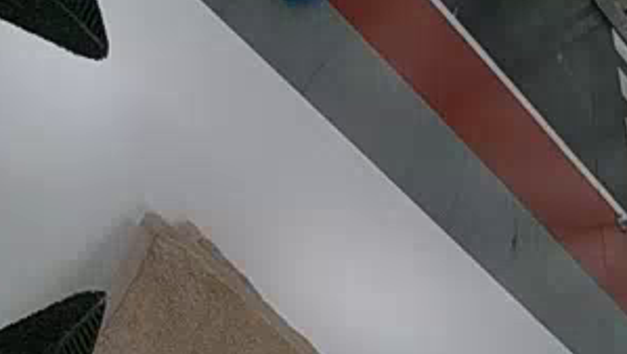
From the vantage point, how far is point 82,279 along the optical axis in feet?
0.844

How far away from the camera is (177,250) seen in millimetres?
293

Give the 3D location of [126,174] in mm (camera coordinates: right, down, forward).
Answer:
(-125, -1, 298)

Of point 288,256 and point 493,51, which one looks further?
point 493,51

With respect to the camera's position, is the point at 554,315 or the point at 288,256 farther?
the point at 554,315

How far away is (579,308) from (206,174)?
256.2cm

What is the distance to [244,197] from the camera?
350 mm

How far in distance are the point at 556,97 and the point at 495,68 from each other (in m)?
0.807

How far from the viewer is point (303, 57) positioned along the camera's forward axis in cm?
178.2

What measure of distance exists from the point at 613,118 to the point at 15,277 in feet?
15.588

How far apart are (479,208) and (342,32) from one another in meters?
1.021

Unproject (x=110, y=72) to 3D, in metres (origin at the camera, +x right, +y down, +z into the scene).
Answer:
(-0.147, -0.076, 0.319)

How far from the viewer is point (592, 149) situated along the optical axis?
3428mm

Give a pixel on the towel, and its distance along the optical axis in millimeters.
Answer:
(204, 342), 283 millimeters

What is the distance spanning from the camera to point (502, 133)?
260.6 centimetres

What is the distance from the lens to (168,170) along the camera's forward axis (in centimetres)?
31.8

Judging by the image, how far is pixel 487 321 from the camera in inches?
18.80

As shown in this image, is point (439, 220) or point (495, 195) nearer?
point (439, 220)
